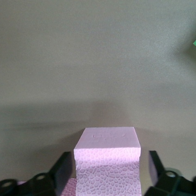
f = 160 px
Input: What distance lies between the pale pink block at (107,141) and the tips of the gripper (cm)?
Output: ~2.6 cm.
